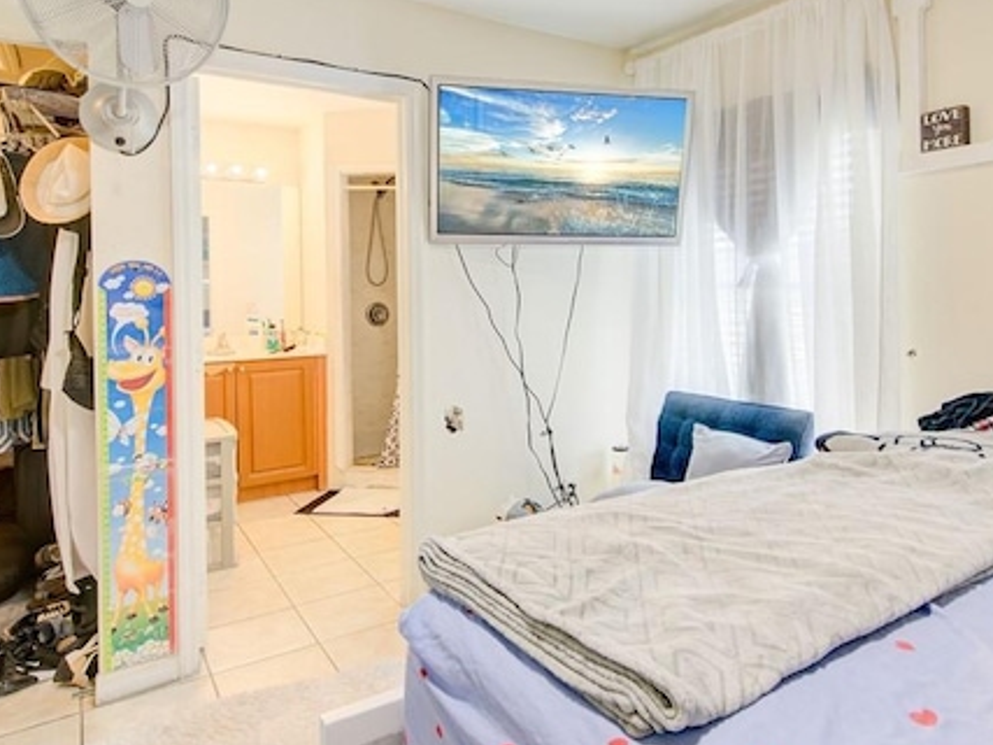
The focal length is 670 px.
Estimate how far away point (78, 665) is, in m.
2.193
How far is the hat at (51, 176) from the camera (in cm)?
219.5
